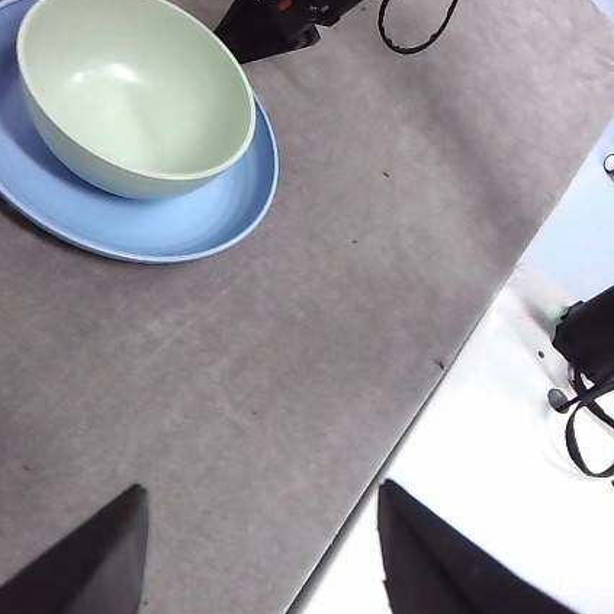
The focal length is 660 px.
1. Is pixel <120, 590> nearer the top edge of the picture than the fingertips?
no
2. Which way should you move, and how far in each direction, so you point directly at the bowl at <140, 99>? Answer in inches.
3.3 left, then 2.7 up
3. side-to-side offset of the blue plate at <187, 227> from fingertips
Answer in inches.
2.0 left
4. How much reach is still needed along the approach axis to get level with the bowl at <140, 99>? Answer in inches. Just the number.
14.5
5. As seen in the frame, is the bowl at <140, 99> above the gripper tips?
yes
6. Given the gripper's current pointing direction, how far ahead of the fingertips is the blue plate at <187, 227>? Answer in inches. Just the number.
12.2
